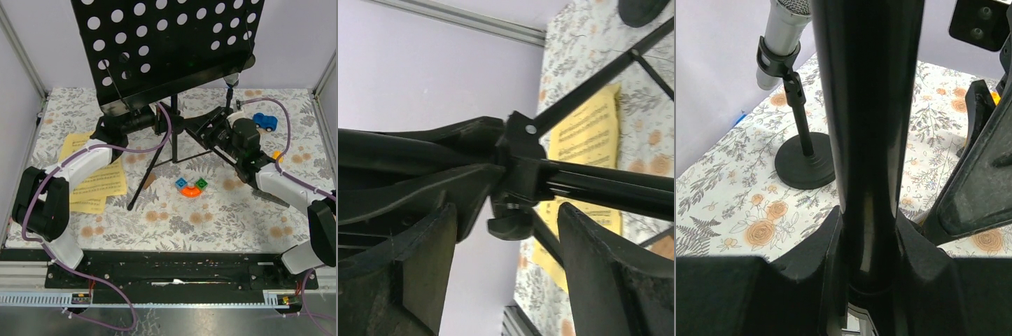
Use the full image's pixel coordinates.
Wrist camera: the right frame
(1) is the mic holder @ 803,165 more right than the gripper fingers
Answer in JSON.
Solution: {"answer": false}
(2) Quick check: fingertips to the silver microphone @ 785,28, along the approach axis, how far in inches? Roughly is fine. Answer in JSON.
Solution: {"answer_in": 8}
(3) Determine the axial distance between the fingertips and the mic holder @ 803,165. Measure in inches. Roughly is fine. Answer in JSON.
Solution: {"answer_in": 9}
